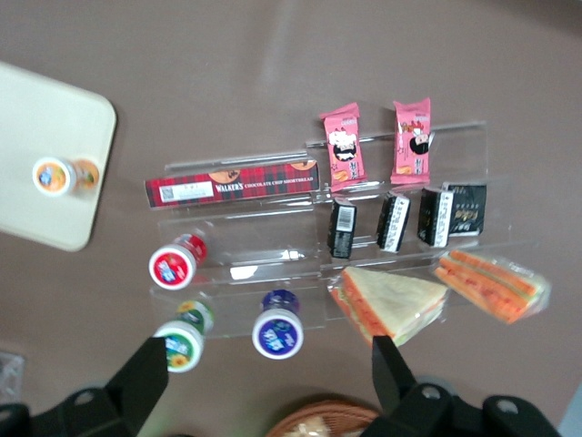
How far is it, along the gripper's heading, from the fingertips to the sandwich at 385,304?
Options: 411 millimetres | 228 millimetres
228 millimetres
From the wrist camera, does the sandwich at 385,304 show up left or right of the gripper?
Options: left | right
right
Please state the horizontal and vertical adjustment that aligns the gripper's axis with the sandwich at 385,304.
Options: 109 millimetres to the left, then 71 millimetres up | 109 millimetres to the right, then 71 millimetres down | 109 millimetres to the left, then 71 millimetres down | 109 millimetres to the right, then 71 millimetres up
109 millimetres to the right, then 71 millimetres down
